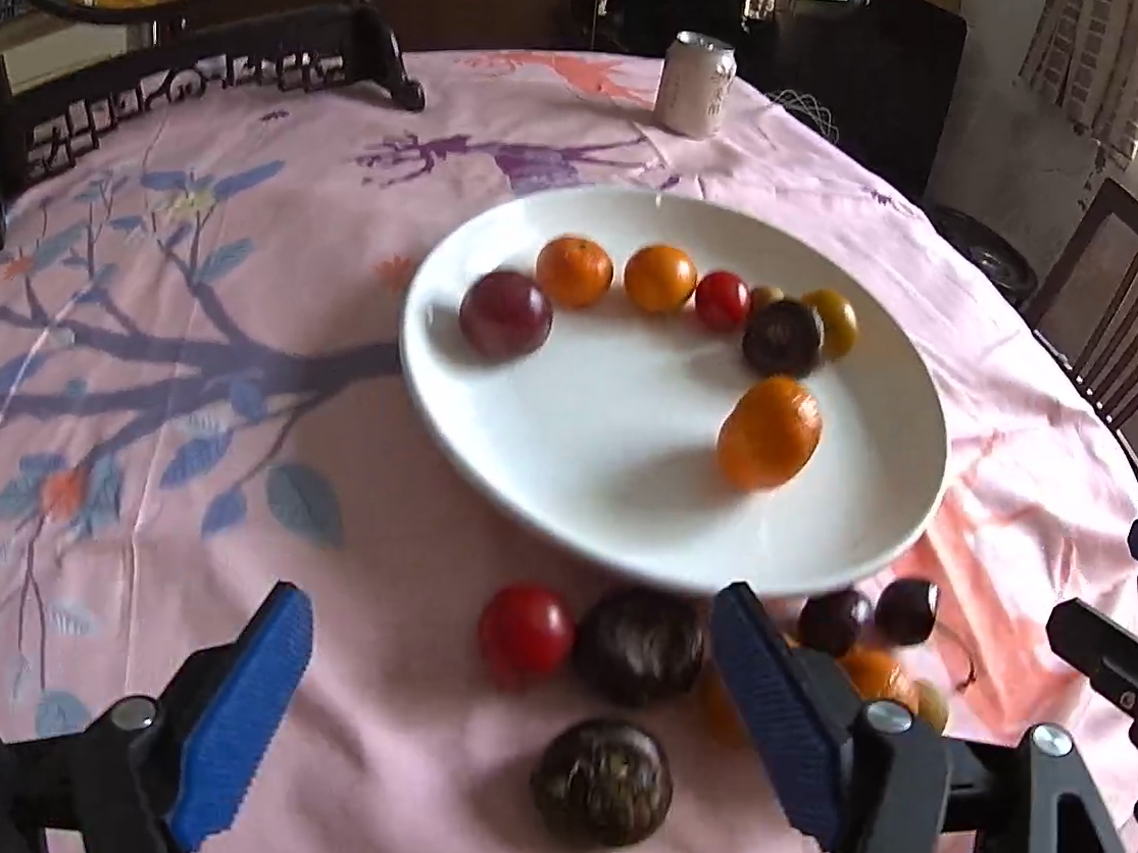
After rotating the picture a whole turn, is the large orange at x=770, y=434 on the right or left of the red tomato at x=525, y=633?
right
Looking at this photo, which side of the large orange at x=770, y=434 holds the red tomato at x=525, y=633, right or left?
left
